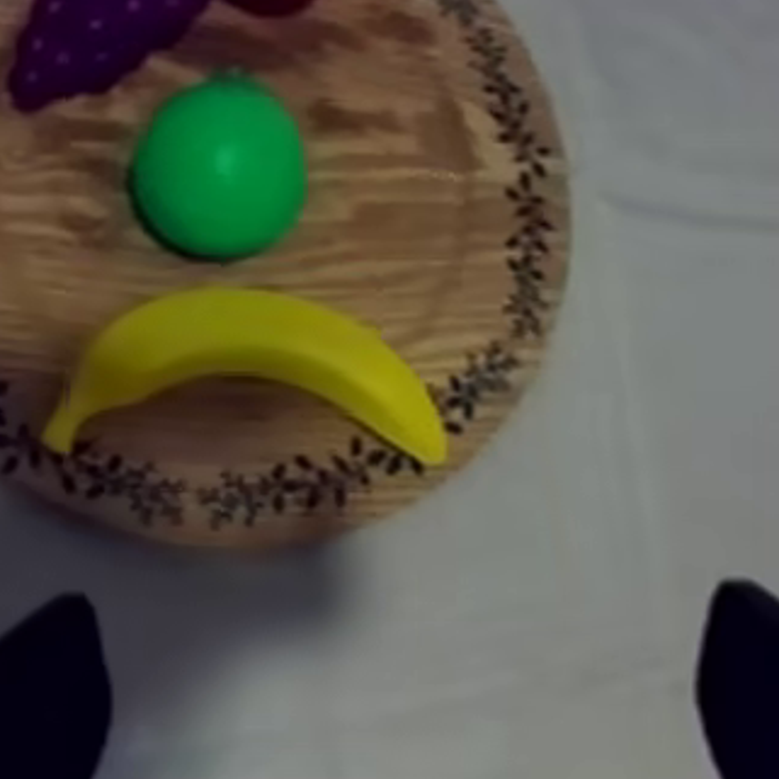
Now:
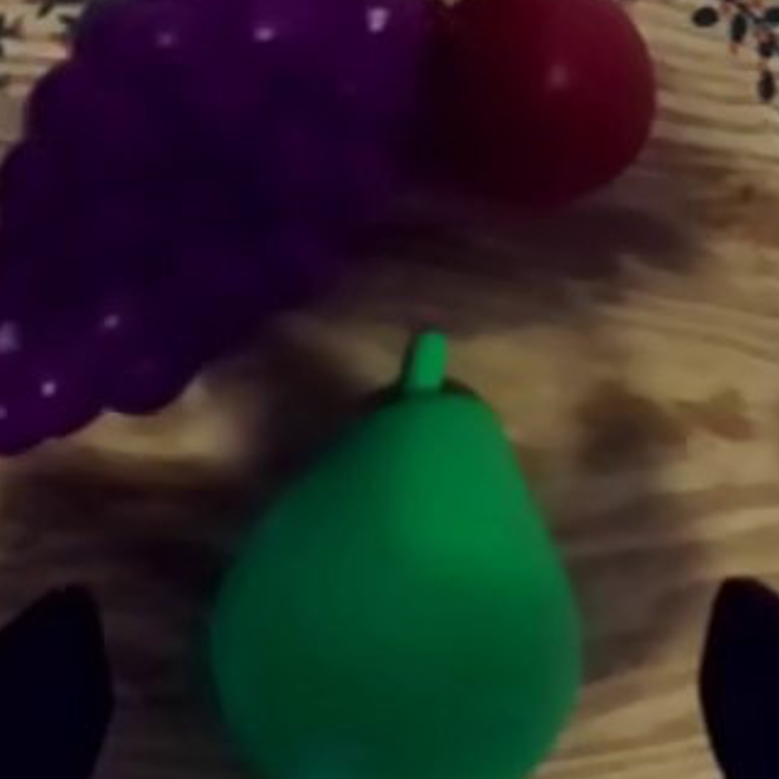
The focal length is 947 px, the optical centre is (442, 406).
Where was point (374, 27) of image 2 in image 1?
out of view
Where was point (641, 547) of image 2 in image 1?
[343, 178]
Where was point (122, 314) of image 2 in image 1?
[101, 22]
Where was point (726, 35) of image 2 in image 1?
out of view
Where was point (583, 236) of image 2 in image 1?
[306, 33]
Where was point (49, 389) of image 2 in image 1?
[62, 57]
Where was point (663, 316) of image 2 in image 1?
[349, 71]
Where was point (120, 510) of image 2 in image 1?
[76, 144]
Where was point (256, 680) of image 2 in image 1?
[155, 166]
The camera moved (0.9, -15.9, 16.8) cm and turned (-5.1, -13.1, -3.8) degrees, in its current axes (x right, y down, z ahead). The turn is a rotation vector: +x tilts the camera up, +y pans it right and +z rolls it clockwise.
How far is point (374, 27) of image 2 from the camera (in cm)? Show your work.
In image 1: out of view, so can't triangulate
Depth by eye ≈ 14.8 cm
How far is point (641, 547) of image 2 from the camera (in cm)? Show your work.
In image 1: (343, 178)
Lens distortion: small
Corrected for the turn = (343, 178) rotated by (5.1, 13.1, 3.8) degrees = (579, 86)
Disparity in y = 86 - 547 = -461 px
Pixels from centre = 86 - 406 = -320 px
Depth = (focal length · move down - pixels from centre · move ahead) / disparity = (947 · (-15.9) - (-320) · 16.8) / (-461) = (-15057.3 - (-5376)) / (-461) = -9681.3 / (-461) = 21.0 cm
